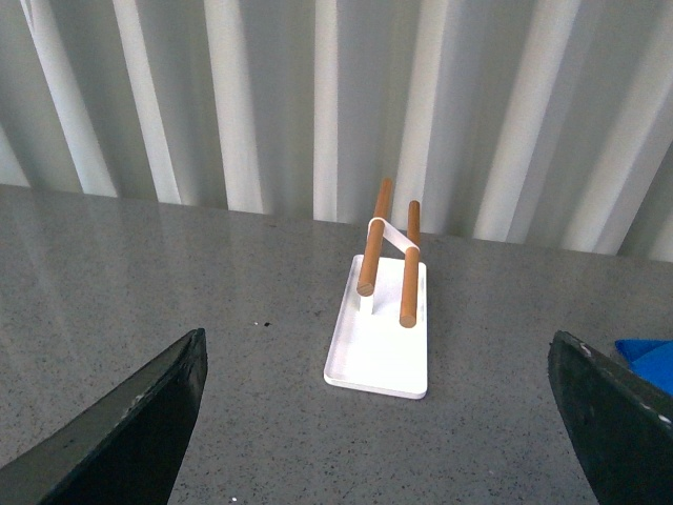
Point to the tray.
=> x=380, y=347
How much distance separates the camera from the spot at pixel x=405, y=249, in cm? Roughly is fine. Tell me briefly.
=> Roughly 46 centimetres.
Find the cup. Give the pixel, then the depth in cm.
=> I can't tell, because I don't see any cup.
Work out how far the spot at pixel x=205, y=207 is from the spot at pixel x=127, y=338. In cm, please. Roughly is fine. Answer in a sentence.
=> My estimate is 35 centimetres.
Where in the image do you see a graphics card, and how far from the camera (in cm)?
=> I don't see the graphics card anywhere in the frame.
